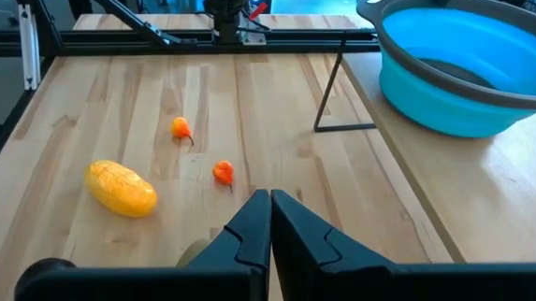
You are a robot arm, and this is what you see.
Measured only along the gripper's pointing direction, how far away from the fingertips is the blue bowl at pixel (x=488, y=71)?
Approx. 274 mm.
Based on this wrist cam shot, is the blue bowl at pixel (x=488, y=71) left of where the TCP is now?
No.
